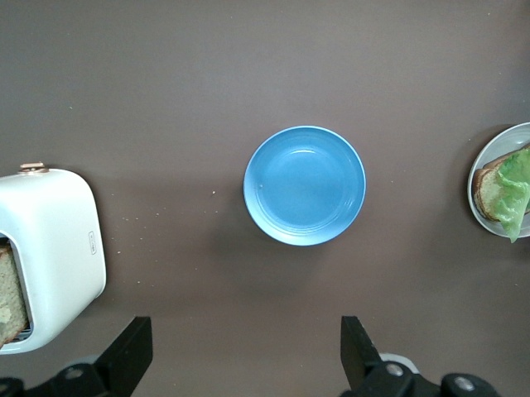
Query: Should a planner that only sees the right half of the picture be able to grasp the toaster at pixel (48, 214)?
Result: no
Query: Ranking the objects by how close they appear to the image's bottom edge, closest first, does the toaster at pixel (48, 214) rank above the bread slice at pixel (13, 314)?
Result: no
